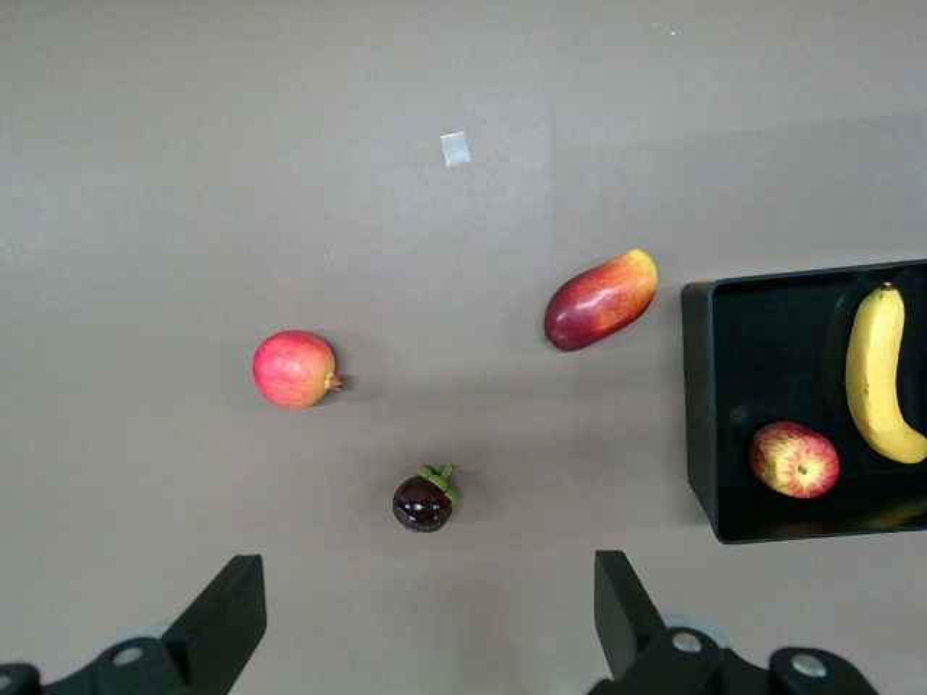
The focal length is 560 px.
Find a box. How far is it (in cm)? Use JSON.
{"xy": [698, 406], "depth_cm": 52.6}
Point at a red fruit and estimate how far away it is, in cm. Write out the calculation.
Position in the image: (293, 368)
Edges: (254, 381), (335, 356)
Size in the image = √((335 − 254)² + (381 − 356)²) = 85 px
True size ≈ 8.0 cm
Depth = focal length × true size / size in the image = 560 × 8.0 / 85 = 52.7 cm
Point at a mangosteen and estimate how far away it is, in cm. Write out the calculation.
Position in the image: (423, 501)
Edges: (425, 466), (425, 532)
Size in the image = 532 − 466 = 66 px
True size ≈ 6.6 cm
Depth = focal length × true size / size in the image = 560 × 6.6 / 66 = 56.0 cm
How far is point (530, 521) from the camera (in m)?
0.612
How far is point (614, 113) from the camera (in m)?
0.534
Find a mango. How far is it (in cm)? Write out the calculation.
Position in the image: (598, 297)
Edges: (545, 331), (657, 270)
Size in the image = √((657 − 545)² + (331 − 270)²) = 128 px
True size ≈ 11.7 cm
Depth = focal length × true size / size in the image = 560 × 11.7 / 128 = 51.2 cm
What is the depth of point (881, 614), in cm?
61.5
